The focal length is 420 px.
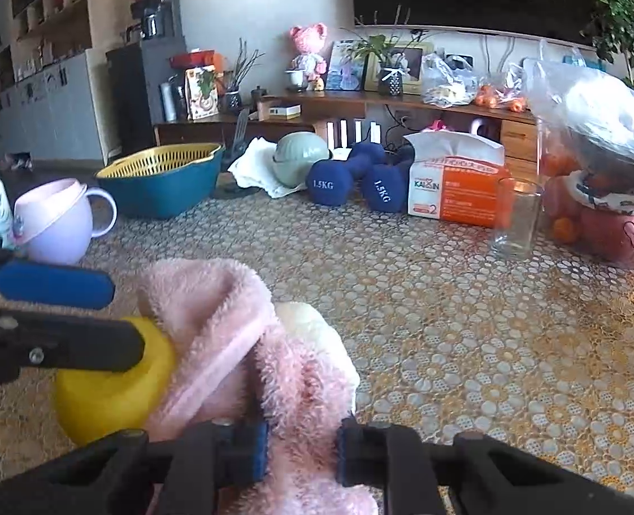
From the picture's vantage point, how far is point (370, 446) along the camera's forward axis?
0.307ft

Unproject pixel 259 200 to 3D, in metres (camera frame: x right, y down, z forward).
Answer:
(-0.083, -0.084, 0.609)

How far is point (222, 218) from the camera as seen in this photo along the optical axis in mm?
558

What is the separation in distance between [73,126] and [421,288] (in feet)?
11.282

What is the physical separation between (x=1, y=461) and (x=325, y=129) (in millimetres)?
1912

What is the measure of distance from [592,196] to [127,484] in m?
0.502

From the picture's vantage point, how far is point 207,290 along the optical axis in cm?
15.0

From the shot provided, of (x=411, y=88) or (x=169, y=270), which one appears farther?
(x=411, y=88)

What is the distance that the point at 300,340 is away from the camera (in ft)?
0.452

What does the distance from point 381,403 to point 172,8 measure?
285.9cm

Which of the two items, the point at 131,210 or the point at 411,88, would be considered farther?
the point at 411,88

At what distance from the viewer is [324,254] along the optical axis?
1.472 ft

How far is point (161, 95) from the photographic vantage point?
239.5cm

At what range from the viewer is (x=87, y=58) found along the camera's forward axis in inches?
98.50

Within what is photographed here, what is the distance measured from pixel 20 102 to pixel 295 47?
3.090 metres

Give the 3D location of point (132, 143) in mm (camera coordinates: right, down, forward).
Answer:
(-1262, -820, 2657)

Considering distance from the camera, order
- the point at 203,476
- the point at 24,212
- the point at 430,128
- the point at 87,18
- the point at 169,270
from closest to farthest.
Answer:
1. the point at 203,476
2. the point at 169,270
3. the point at 24,212
4. the point at 430,128
5. the point at 87,18

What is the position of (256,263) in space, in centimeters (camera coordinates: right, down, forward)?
(-6.3, 0.6, 43.7)

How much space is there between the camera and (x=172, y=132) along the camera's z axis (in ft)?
7.920

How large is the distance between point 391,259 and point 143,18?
2714mm

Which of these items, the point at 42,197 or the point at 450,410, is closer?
the point at 450,410

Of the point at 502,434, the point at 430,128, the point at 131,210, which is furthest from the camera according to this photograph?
the point at 430,128

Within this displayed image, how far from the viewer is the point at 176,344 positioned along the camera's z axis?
0.145 metres
